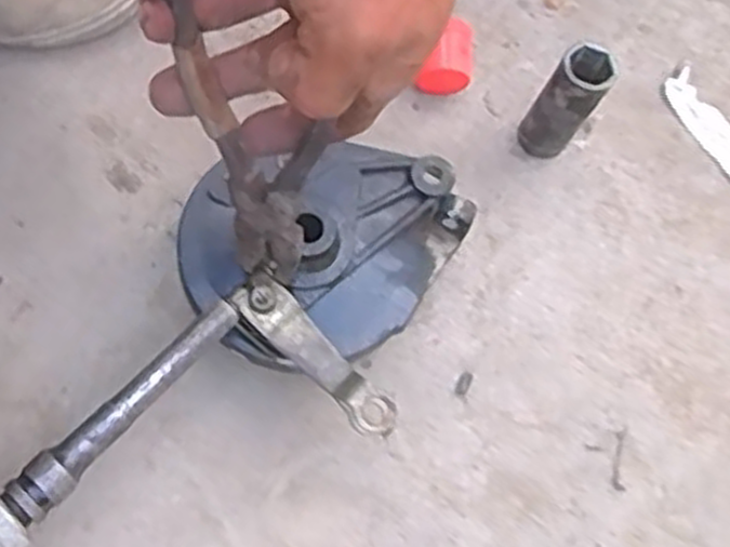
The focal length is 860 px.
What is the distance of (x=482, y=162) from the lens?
0.53 m

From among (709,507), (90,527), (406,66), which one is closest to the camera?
(406,66)

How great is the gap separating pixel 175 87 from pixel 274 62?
0.245 ft

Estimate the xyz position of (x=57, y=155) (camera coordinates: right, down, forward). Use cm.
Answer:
(-18.0, -7.0, 48.9)

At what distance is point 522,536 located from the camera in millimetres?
456

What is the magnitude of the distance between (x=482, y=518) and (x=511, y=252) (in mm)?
151

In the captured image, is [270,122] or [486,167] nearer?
[270,122]

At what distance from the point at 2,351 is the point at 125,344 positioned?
66mm

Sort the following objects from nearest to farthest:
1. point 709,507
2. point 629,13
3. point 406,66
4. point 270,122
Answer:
point 406,66 < point 270,122 < point 709,507 < point 629,13

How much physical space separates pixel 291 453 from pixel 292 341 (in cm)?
7.4

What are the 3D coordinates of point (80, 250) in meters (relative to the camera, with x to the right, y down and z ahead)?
(-0.161, -0.013, 0.472)

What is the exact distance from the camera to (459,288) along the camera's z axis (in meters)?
0.50

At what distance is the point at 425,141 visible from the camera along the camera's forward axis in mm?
525

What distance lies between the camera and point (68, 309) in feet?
1.51

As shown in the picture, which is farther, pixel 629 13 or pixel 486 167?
pixel 629 13

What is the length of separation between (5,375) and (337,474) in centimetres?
18.5

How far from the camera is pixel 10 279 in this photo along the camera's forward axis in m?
0.46

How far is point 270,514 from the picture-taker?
44.0cm

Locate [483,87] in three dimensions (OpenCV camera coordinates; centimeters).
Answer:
(7.3, -11.6, 54.5)

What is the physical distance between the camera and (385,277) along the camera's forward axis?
448mm

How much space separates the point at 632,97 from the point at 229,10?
31.9 centimetres

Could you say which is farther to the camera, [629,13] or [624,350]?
[629,13]

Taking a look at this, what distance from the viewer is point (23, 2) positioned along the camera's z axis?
479mm
